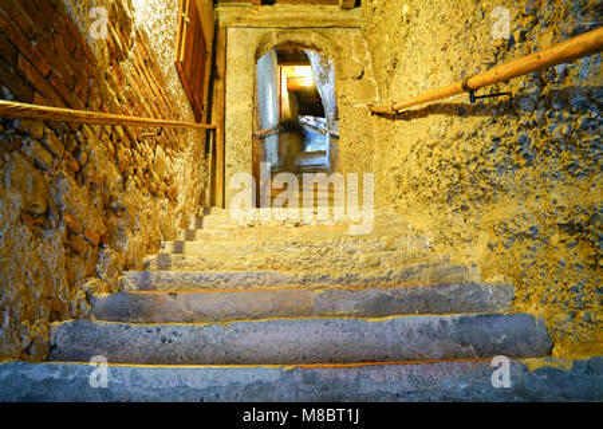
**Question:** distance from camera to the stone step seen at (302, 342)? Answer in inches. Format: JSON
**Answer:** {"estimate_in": 35.2}

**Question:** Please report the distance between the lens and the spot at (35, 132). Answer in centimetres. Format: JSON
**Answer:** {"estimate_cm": 85.2}

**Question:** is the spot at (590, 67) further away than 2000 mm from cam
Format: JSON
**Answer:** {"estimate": false}

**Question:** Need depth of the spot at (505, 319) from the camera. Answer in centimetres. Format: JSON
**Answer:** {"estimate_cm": 93.7}

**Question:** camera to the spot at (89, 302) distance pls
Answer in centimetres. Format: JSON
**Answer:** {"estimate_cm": 97.6}

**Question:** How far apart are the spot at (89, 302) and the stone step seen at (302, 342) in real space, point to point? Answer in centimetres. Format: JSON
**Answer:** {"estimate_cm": 60.0}

